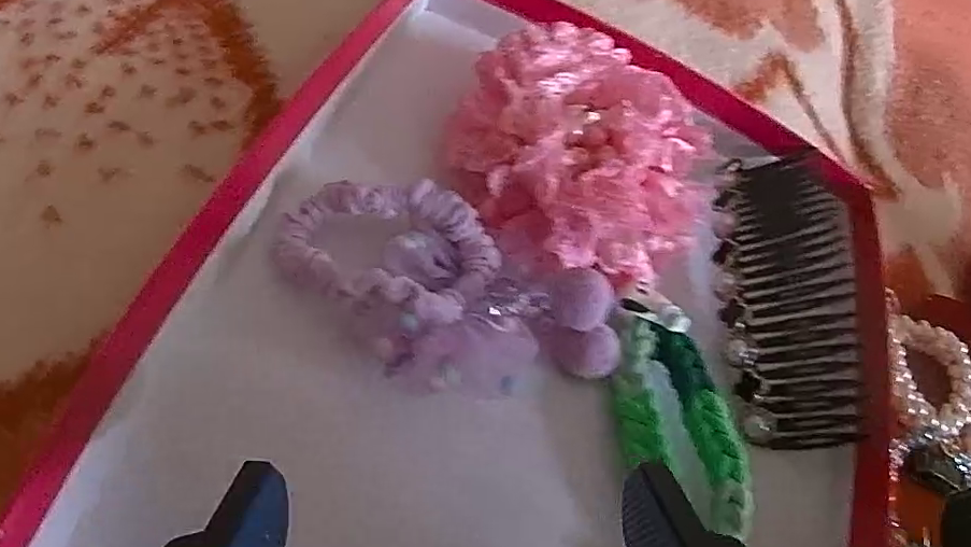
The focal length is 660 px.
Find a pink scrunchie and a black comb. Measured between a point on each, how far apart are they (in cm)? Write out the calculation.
Pink scrunchie: pixel (571, 148), depth ≈ 19.5 cm
Black comb: pixel (793, 303), depth ≈ 20.4 cm
Difference across the image ≈ 9.2 cm
Depth difference = 20.4 - 19.5 = 0.9 cm
Straight-line distance = √(difference across the image² + depth difference²) = √(9.2² + 0.9²) = 9.2 cm
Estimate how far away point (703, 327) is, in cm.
20.9
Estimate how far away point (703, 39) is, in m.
0.306
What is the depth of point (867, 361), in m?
0.204
